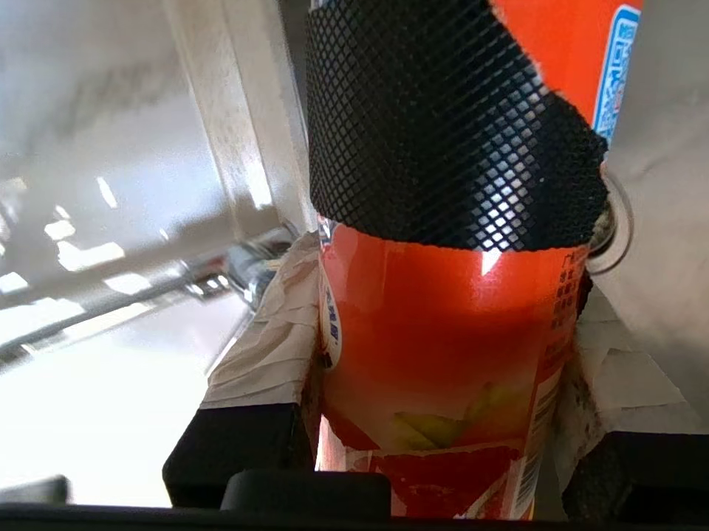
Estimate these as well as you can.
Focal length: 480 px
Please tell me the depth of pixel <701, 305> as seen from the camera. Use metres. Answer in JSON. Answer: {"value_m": 0.337}
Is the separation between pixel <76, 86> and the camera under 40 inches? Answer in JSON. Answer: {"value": true}
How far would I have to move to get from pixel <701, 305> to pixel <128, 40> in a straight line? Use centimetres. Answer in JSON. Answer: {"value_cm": 49.2}
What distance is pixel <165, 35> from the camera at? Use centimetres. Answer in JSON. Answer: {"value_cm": 40.7}
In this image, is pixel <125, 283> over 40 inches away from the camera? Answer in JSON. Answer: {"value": false}
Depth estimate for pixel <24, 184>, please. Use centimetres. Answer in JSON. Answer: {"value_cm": 40.3}
